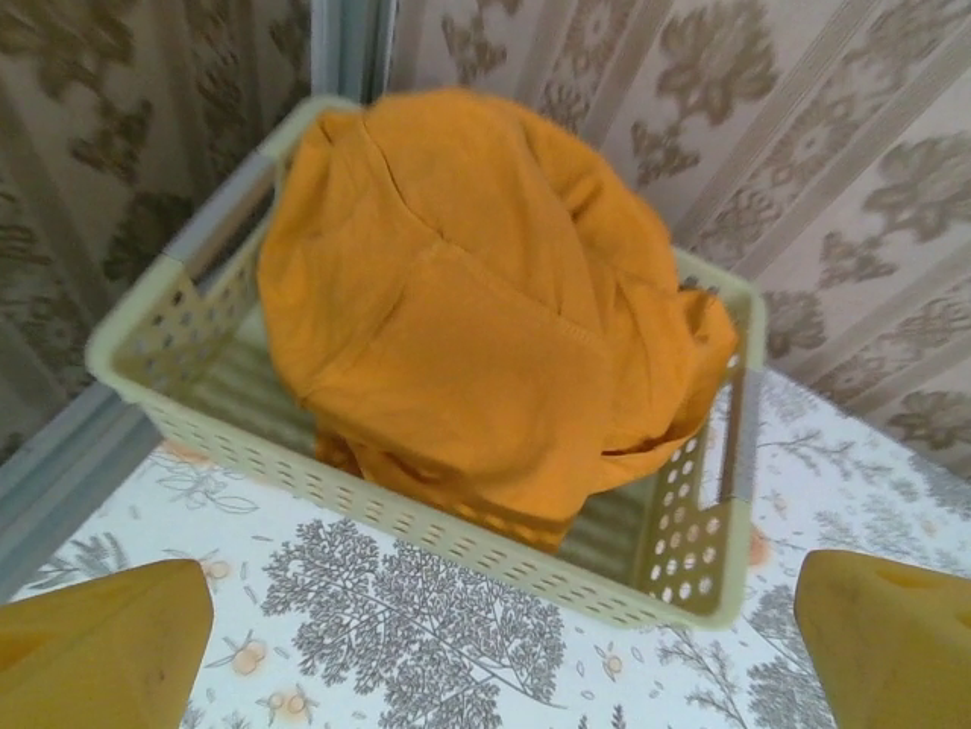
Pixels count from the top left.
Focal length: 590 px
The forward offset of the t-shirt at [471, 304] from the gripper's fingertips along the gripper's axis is 0.195 m.
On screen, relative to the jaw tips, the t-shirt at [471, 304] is higher.
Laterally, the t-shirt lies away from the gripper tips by 0.012 m to the left.
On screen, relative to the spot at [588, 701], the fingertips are higher.
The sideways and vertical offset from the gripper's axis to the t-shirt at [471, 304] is 0.012 m to the left and 0.024 m down.
